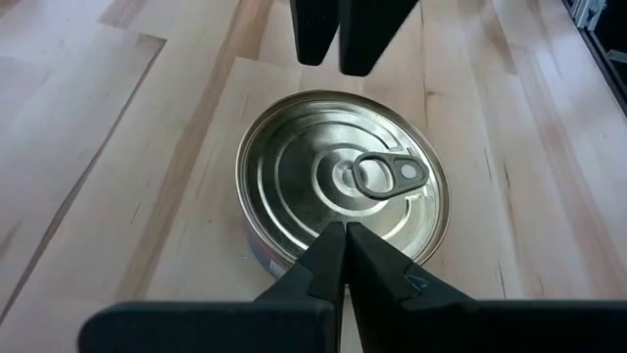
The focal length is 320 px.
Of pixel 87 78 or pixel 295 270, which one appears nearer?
pixel 295 270

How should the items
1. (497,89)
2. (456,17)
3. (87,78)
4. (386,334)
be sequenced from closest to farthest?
(386,334) → (87,78) → (497,89) → (456,17)

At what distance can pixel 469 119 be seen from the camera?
19.9cm

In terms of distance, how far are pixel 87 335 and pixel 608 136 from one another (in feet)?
0.98

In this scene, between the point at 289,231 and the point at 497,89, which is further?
the point at 497,89

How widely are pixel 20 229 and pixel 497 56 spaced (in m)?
0.30

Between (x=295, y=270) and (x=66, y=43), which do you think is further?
(x=66, y=43)

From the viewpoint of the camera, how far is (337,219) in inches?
4.26

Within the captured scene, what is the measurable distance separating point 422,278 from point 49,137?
16.1 centimetres

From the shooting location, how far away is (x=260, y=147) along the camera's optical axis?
0.11 meters

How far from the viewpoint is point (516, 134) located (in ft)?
0.66

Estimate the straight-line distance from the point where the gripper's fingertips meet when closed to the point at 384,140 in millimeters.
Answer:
40

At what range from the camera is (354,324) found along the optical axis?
127 mm

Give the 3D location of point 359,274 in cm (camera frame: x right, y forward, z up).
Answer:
(1.1, 8.3, -2.5)

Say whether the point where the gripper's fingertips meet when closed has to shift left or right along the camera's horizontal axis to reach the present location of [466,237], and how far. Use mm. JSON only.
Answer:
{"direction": "right", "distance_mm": 65}

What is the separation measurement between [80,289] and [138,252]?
2.2 centimetres

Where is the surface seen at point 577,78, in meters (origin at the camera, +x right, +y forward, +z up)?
(0.206, 0.247, 0.079)

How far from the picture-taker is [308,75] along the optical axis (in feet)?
0.61

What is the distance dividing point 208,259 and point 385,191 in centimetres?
7.5

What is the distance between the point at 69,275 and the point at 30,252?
0.055 ft

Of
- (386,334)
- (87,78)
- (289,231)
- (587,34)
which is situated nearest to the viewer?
(386,334)

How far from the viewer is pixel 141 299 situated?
11.6 centimetres

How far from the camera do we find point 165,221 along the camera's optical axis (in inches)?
5.15

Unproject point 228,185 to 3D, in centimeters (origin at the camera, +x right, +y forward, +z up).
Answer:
(-4.0, 14.4, -0.3)

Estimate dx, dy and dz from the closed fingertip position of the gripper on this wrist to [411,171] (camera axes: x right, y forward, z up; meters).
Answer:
(0.024, 0.004, 0.022)

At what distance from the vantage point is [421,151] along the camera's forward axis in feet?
0.40

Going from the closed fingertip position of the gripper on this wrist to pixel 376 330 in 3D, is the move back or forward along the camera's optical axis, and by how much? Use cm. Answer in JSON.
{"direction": "back", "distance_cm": 3.9}
